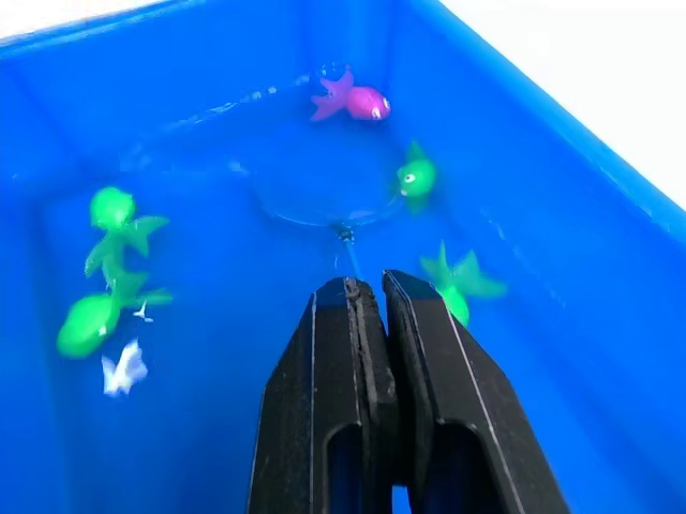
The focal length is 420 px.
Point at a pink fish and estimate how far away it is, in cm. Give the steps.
Position in the image: (354, 100)
Edges: (349, 71), (350, 115)
Size in pixels = √((350 - 349)² + (115 - 71)²) = 44 px
Actual size ≈ 2.0 cm
Distance = focal length · actual size / size in pixels = 420 · 2.0 / 44 = 19.1 cm
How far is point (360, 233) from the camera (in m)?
0.17
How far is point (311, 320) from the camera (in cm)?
7.2
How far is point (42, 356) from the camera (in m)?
0.14
